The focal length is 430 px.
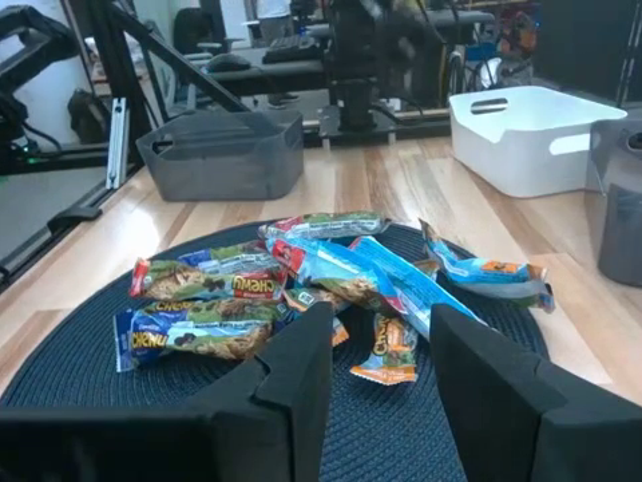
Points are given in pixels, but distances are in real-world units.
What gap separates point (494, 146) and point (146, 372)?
41.8 cm

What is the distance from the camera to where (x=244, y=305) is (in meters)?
0.33

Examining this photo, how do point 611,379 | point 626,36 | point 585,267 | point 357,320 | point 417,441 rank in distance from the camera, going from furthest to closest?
point 626,36 → point 585,267 → point 357,320 → point 611,379 → point 417,441

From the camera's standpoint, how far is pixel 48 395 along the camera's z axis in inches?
11.83

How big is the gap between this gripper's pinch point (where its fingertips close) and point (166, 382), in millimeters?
236

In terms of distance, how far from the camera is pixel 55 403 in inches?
11.55

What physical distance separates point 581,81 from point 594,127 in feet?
13.69

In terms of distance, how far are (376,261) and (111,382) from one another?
206 mm

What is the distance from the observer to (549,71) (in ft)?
13.45

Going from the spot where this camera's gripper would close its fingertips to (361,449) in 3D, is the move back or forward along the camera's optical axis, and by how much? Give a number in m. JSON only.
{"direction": "forward", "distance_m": 0.129}

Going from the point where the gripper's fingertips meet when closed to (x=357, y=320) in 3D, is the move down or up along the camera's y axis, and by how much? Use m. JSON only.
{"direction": "down", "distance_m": 0.041}

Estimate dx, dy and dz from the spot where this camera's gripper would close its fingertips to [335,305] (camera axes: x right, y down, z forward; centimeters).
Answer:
(-0.6, 2.7, 20.1)

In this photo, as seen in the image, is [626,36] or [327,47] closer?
[327,47]

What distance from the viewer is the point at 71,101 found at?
3.47 m

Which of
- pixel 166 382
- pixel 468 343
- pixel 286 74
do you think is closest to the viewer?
pixel 468 343

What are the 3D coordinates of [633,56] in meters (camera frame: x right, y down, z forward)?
(2.573, -1.516, 3.441)

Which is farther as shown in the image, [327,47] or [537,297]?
[327,47]

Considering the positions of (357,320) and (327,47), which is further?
(327,47)

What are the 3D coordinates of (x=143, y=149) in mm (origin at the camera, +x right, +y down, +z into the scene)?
(-221, -115, 556)

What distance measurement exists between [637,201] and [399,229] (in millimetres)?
209

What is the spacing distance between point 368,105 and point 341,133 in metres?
0.06

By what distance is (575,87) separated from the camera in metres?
3.86

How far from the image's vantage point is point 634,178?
446mm

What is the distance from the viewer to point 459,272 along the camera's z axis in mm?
341

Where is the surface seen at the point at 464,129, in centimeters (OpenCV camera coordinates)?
(18.7, -14.5, 55.6)

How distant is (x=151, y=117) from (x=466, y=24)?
792mm

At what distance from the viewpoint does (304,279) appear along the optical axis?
32.5cm
